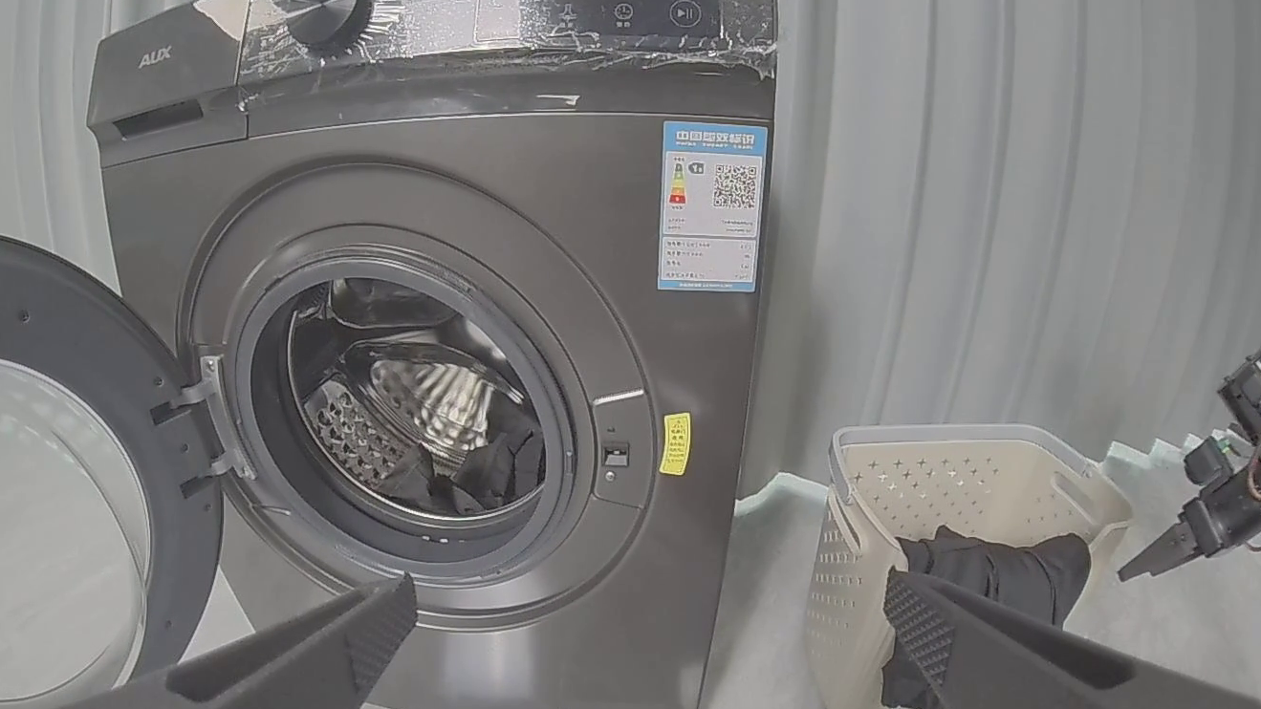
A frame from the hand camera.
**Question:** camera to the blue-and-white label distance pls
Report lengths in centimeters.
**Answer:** Depth: 30.7 cm.

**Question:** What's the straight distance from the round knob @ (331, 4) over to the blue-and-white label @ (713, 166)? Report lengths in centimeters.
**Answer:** Close to 27.7 cm.

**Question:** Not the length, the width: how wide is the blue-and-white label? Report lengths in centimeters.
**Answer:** About 6.6 cm across.

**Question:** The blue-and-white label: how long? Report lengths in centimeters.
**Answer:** Somewhere around 11.0 cm.

